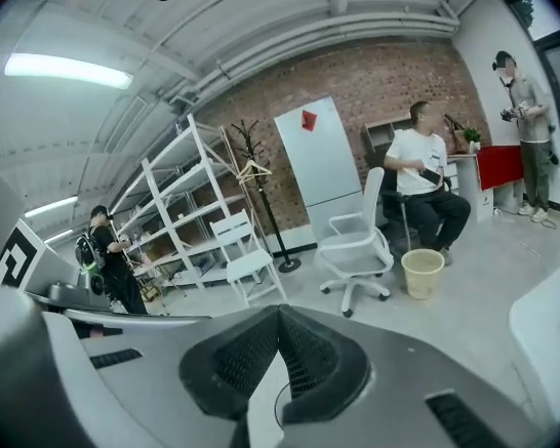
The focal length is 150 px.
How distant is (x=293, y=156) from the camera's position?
1.283 meters

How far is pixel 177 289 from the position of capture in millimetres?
2279

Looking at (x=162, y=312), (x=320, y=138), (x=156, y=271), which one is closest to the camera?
(x=320, y=138)

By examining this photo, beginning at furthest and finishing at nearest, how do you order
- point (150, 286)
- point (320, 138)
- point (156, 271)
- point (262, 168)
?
point (156, 271) → point (150, 286) → point (262, 168) → point (320, 138)

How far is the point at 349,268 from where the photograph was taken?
84.2 centimetres

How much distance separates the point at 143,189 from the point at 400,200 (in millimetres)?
3494

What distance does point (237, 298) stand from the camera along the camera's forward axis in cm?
155.1

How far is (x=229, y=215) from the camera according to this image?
1.520m

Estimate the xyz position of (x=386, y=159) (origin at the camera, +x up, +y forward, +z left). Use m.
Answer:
(0.520, 1.055, -0.842)

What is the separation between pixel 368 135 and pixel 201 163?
70.71 inches

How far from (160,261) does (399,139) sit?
3.282 meters

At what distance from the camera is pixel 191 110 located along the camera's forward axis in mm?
1807

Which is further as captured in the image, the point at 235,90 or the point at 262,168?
the point at 235,90

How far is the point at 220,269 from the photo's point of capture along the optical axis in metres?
2.051

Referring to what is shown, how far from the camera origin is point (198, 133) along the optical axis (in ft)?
4.441

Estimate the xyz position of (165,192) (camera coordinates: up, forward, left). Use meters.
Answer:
(0.401, 1.629, 1.393)

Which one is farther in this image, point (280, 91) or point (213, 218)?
point (213, 218)

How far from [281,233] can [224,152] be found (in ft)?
4.580

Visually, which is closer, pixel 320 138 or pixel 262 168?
pixel 320 138

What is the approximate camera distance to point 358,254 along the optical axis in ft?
2.714

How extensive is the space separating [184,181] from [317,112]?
5.035 ft

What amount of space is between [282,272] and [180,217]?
1.483 meters

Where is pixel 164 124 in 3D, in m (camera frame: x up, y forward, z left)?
(1.558, 1.840, 1.766)
